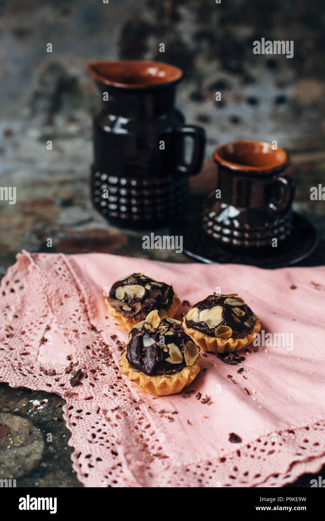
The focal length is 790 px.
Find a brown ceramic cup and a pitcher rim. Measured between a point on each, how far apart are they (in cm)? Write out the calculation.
Brown ceramic cup: at (250, 195), depth ≈ 72.5 cm
Pitcher rim: at (133, 85), depth ≈ 74.3 cm
Gap across the image ≈ 15.0 cm
Depth gap = 74.3 − 72.5 = 1.8 cm
Distance = √(gap across the image² + depth gap²) = √(15.0² + 1.8²) = 15.1 cm
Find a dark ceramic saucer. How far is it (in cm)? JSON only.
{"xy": [253, 258], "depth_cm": 74.0}
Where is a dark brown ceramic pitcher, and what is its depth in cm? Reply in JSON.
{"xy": [141, 144], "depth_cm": 76.4}
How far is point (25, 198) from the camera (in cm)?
89.0
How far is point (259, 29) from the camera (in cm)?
102.1
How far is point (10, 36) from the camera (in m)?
0.999
